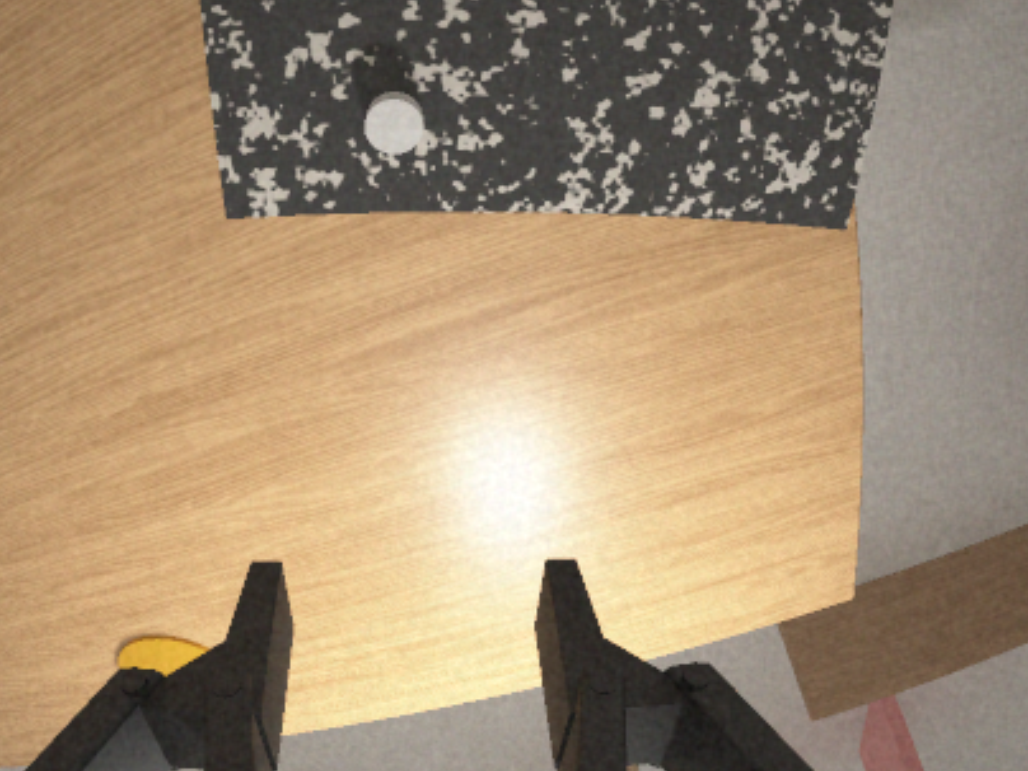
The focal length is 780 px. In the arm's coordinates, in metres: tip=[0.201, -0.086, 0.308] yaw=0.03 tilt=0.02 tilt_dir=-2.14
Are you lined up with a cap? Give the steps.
Cap: at (393, 123)
Where the gripper would land: (416, 156)
Error right in the image ≈ -0.009 m
Error up in the image ≈ 0.019 m
Image right, in the arm's axes = (cos(yaw), sin(yaw)) = (cos(0.03), sin(0.03)) = (1.000, 0.030)
Image up, in the arm's axes = (-sin(yaw), cos(yaw)) = (-0.030, 1.000)
Move = error right · image right + error up · image up = -0.009 · (1.000, 0.030) + 0.019 · (-0.030, 1.000) = (-0.010, 0.019) m
Target = tip + move = (0.201, -0.086) + (-0.010, 0.019) = (0.191, -0.067) m
Length of the move = √((-0.010)² + 0.019²) = 0.021 m
Lined up (within 0.02 m)? 0.021 ≥ 0.02, so no
